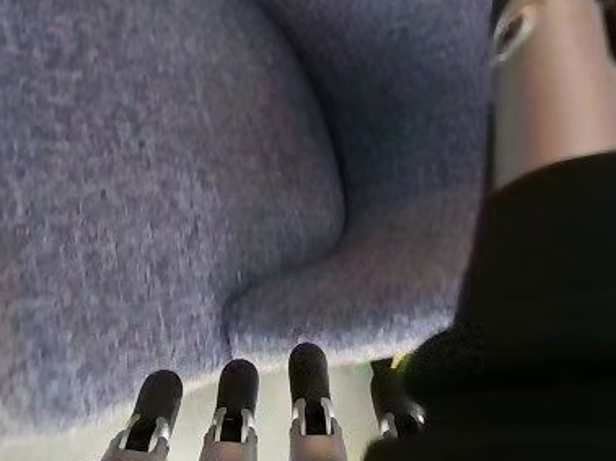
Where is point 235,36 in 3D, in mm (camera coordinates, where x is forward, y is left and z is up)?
(610, 89, 235)

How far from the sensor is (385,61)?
755mm

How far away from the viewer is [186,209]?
0.434 metres

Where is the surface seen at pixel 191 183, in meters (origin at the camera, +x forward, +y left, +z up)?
(0.449, 0.107, 0.043)

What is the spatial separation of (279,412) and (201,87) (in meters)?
0.727

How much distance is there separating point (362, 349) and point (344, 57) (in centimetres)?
50.5

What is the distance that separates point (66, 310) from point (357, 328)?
22.6 cm

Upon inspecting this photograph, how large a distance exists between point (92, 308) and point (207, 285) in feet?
0.381

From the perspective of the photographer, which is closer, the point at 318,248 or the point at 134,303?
the point at 134,303

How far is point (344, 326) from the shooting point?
417 mm

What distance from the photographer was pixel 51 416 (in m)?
0.303

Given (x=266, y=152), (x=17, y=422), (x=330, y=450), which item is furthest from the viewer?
(x=266, y=152)

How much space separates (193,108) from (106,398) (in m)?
0.285

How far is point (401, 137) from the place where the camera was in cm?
73.8

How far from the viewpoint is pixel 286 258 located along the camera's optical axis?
553 millimetres

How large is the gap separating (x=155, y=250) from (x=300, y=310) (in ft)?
0.445

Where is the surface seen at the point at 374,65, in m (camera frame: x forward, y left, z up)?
(0.760, -0.096, 0.243)

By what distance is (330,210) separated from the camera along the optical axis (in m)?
0.680

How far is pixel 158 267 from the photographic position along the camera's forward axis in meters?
0.393

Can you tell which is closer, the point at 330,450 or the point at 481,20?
the point at 330,450

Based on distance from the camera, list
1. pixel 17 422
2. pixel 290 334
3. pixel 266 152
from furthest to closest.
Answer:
pixel 266 152 → pixel 290 334 → pixel 17 422

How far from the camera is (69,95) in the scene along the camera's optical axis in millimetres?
370

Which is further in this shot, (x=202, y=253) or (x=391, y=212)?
(x=391, y=212)
